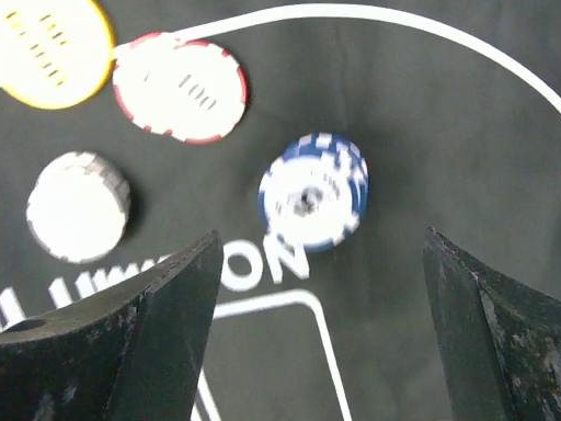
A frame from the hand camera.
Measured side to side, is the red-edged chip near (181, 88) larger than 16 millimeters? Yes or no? Yes.
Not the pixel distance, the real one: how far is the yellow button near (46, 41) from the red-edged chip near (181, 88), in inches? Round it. 2 inches.
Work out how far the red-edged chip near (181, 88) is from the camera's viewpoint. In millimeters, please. 179 millimeters.
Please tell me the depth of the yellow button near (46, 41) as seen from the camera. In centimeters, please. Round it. 17 centimeters.
